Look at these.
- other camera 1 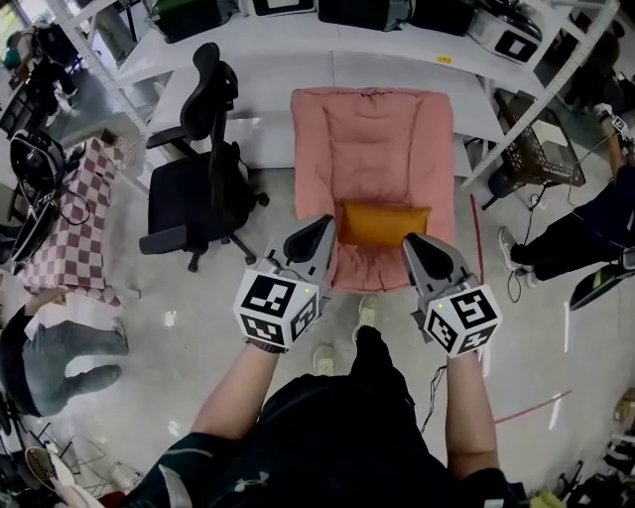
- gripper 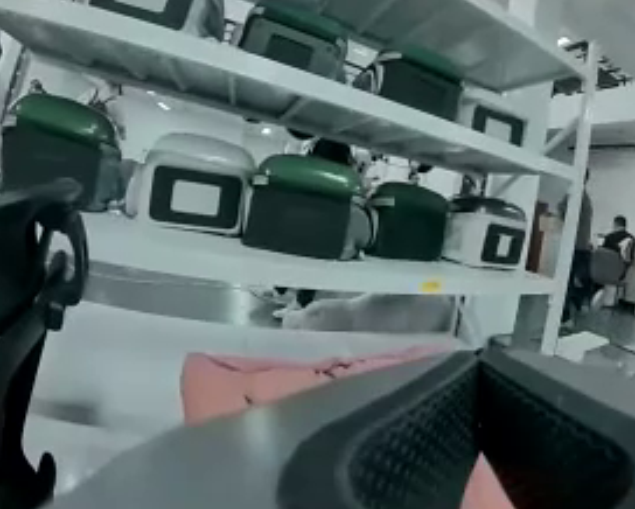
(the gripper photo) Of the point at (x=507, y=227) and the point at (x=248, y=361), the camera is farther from the point at (x=507, y=227).
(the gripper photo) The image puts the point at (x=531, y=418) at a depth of 8.0 centimeters.
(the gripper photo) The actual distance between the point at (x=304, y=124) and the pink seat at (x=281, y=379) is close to 88.4 centimeters.
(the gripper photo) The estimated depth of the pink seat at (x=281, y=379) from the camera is 74.7 centimeters.
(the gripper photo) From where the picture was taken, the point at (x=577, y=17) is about 145.7 centimeters away.
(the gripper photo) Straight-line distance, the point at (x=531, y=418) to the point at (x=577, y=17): 254.3 centimeters.
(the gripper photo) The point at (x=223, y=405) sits 66.9 centimeters from the camera.
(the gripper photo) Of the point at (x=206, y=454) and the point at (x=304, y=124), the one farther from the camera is the point at (x=304, y=124).
